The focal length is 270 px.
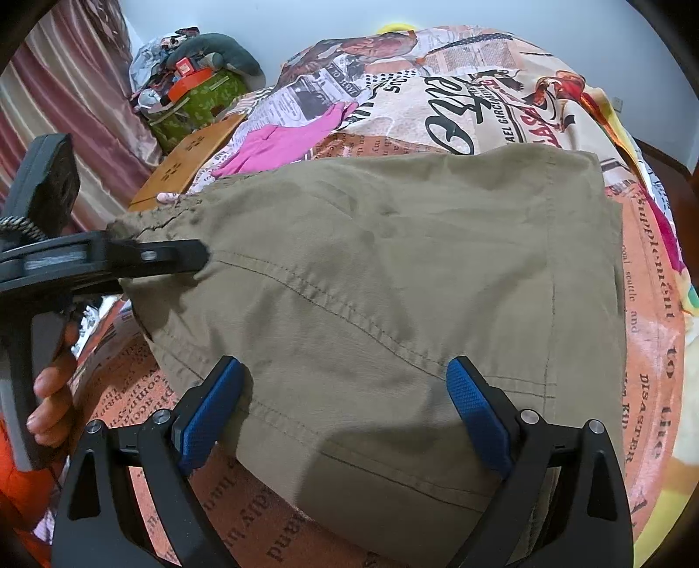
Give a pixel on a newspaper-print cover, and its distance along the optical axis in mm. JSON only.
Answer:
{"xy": [481, 109], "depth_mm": 234}

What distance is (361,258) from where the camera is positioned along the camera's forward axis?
14.5cm

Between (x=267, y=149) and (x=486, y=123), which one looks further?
(x=267, y=149)

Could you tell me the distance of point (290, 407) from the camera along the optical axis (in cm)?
10.4

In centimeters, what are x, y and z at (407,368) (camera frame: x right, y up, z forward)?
(2.9, -3.5, 11.5)

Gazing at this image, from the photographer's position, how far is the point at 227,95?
1.18 meters

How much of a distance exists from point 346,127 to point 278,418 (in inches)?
11.38

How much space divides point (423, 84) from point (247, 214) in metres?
0.31

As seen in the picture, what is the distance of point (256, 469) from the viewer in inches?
3.57

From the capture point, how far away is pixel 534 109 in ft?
0.76

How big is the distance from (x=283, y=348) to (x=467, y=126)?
28.5 cm

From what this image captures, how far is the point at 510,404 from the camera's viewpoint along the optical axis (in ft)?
0.24

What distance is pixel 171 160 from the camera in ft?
2.23

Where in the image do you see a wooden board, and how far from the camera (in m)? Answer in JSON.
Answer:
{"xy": [188, 166], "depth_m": 0.587}

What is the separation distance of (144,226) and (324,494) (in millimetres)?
230

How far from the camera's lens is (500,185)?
0.598 ft

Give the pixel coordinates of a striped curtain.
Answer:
[66, 109]

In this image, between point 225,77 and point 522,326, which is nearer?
point 522,326

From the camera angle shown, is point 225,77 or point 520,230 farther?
point 225,77

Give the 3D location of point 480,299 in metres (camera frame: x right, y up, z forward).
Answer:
(0.074, -0.005, 0.131)
